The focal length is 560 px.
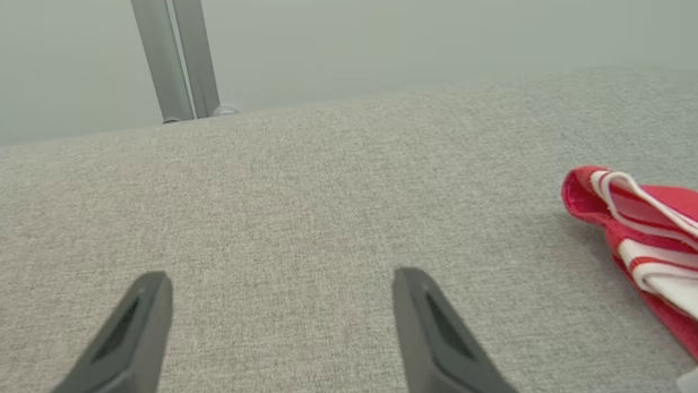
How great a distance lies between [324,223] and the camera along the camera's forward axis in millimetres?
260

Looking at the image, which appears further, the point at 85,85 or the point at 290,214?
the point at 85,85

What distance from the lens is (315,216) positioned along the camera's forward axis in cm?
26.4

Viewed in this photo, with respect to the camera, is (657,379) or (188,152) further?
(188,152)

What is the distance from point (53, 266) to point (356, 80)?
512 millimetres

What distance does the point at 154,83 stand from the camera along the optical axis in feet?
2.156

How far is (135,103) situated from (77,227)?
44.2 cm

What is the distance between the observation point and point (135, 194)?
287 mm

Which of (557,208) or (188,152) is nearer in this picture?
(557,208)

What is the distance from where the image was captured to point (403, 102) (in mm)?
387

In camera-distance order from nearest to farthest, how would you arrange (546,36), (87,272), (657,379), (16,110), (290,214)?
(657,379)
(87,272)
(290,214)
(16,110)
(546,36)

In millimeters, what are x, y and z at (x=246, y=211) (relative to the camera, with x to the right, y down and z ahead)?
(-50, 7, 269)

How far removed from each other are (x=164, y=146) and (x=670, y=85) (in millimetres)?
326

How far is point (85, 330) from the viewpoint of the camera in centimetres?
20.3

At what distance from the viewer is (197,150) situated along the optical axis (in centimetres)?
33.6

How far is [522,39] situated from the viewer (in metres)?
0.699

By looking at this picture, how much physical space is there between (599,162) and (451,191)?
0.261ft

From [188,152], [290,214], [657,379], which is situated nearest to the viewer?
[657,379]

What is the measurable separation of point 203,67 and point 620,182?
1.773 ft

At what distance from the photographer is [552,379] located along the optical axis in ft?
0.623

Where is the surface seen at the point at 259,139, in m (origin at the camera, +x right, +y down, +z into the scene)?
(-0.055, -0.035, 0.342)

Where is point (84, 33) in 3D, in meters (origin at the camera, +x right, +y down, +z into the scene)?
(-0.299, -0.186, 0.608)

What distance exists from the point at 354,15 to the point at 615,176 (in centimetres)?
48.7
